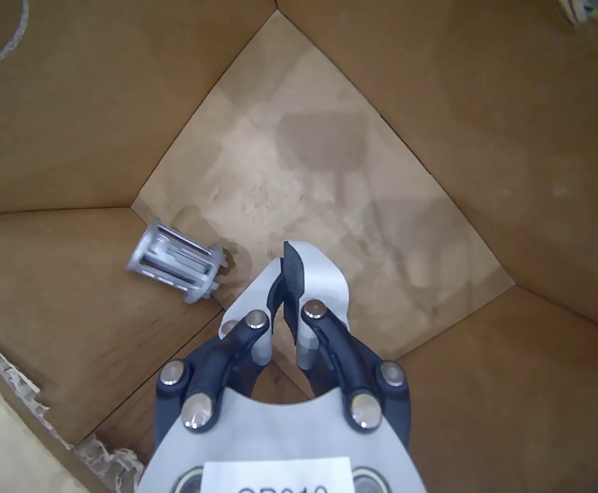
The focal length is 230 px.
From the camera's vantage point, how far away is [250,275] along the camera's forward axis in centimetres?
22.1

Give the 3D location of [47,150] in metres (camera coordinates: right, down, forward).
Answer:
(-0.153, -0.056, 0.130)

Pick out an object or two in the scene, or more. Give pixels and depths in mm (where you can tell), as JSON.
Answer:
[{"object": "small silver slotted cylinder", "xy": [175, 262], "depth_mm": 169}, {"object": "box floor", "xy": [303, 186], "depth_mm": 196}, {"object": "box walls", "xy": [467, 92]}]

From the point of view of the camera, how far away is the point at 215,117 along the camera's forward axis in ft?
0.657

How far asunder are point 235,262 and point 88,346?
0.396ft

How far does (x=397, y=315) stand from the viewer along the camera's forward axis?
20.4 centimetres

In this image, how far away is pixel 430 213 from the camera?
182mm

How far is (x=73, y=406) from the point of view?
10.7 cm

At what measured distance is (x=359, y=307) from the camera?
20.8 centimetres

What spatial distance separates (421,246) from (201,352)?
0.595 feet

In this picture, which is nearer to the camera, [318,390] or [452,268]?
[318,390]

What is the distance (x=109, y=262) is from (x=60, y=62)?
5.34 inches

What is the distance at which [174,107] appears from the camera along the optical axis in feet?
0.595

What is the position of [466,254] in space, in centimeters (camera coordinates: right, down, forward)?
(14.4, 1.2, 18.2)

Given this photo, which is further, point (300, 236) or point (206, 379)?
point (300, 236)

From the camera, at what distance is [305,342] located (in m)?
0.084

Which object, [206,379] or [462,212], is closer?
[206,379]

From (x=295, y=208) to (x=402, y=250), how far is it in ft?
0.323
